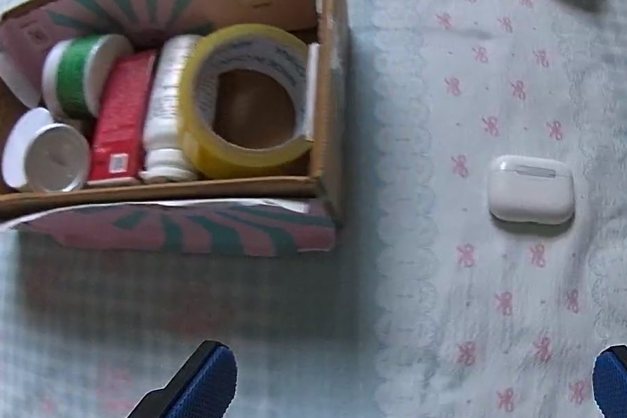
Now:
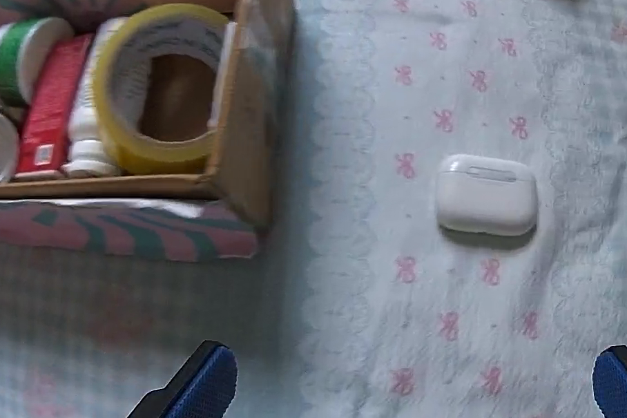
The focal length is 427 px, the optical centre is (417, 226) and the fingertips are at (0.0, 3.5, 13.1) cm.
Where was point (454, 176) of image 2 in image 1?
[504, 174]
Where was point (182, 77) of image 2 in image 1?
[247, 90]
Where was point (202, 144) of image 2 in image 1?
[285, 151]
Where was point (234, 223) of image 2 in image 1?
[321, 219]
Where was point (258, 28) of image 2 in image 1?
[337, 49]
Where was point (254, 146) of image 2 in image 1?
[336, 152]
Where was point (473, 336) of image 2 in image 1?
[525, 311]
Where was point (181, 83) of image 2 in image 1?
[247, 96]
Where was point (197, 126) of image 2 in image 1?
[276, 135]
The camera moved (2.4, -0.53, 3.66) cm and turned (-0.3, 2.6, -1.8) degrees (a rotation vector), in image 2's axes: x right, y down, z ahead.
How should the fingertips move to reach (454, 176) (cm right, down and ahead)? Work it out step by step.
Match in image 1: (504, 174)
Lens distortion: small
Without the rotation = (504, 174) rotated by (0.3, -2.6, 1.8) degrees = (486, 175)
Shift in x = 486 − 454 = 32 px
Pixels from centre = 486 − 417 = 69 px
Depth = (focal length × move right − pixels from centre × move ahead) / shift = (427 × 2.4 − 69 × 3.66) / 32 = (1024.8 − 252.54) / 32 = 772.26 / 32 = 24.1 cm
Right of the camera = (x − centre x) × depth / focal length = (454 − 417) × 24.1 / 427 = 2.1 cm
Down from the camera = (y − centre y) × depth / focal length = (176 − 226) × 24.1 / 427 = -2.8 cm
From the fingertips = (right, down, depth) − fingertips = (2.1, -2.8, 24.1) − (0.0, 3.5, 13.1) = (2.1, -6.3, 11.0) cm
Is that point where the fingertips would close? no
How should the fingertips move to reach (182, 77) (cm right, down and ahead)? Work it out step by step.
Match in image 1: (247, 90)
Lens distortion: too large to triangulate
Depth ≈ 24.2 cm
Right of the camera ≈ -15.8 cm
Down from the camera ≈ -10.0 cm
From the fingertips = (right, down, depth) − fingertips = (-15.8, -10.0, 24.2) − (0.0, 3.5, 13.1) = (-15.8, -13.5, 11.1) cm
Is that point where the fingertips would close? no
